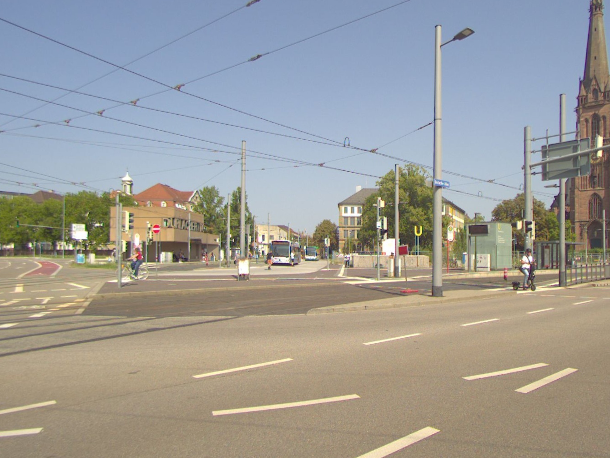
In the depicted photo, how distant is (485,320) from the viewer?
30.3 ft

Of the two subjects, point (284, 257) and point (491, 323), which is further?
point (284, 257)

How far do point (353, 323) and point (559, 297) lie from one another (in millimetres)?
8492

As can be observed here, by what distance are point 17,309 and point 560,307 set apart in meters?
14.0

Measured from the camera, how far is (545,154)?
19.2 meters

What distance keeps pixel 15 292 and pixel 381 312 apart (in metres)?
13.2

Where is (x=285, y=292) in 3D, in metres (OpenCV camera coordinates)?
(-0.70, 2.28, 16.70)

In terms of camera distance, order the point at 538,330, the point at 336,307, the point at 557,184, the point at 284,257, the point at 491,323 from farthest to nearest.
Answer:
the point at 284,257, the point at 557,184, the point at 336,307, the point at 491,323, the point at 538,330

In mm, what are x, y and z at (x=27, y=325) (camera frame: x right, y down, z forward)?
(-5728, 1931, 9578)

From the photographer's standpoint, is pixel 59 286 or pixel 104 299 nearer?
pixel 104 299

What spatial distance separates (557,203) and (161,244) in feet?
188

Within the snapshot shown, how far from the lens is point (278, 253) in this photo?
54656mm

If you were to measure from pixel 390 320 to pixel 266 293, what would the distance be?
25.8 ft

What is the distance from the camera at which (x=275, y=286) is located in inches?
791

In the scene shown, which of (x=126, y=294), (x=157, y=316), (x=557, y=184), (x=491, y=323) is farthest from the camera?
(x=557, y=184)

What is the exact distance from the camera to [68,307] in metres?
12.5

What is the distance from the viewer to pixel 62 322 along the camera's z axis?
9972mm

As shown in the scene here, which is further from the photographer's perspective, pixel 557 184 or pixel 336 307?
pixel 557 184

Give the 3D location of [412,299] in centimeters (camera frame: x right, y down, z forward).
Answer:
(326, 203, 1326)

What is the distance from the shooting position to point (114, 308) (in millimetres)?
12215

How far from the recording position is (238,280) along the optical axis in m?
22.9

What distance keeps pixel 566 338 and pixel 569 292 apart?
9814 millimetres

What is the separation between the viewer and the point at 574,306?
11445 millimetres
